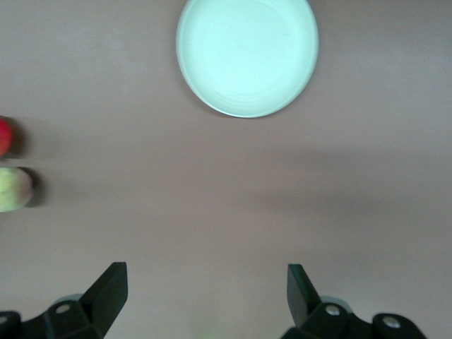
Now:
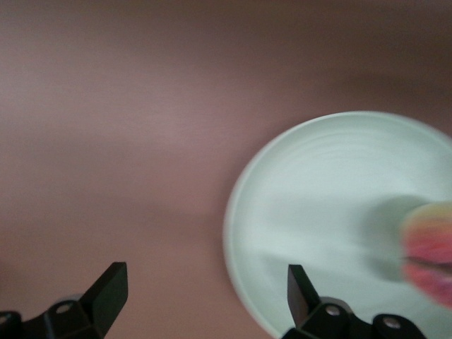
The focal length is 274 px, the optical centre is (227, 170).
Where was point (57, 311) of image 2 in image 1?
on the gripper
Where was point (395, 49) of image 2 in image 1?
out of view
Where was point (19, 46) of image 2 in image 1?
out of view
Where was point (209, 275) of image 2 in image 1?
[174, 93]
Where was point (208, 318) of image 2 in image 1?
[179, 120]
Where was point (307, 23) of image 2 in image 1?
out of view
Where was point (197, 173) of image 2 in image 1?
[153, 30]
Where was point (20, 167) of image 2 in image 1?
[27, 50]
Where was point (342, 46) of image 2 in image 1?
out of view
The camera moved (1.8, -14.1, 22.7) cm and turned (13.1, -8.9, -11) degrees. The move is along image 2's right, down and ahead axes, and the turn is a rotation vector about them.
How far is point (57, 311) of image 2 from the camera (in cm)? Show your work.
In image 1: it moves with the camera, so can't triangulate
Depth by eye: about 10.3 cm
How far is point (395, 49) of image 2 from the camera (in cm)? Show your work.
In image 1: out of view, so can't triangulate
Depth by eye: about 24.8 cm
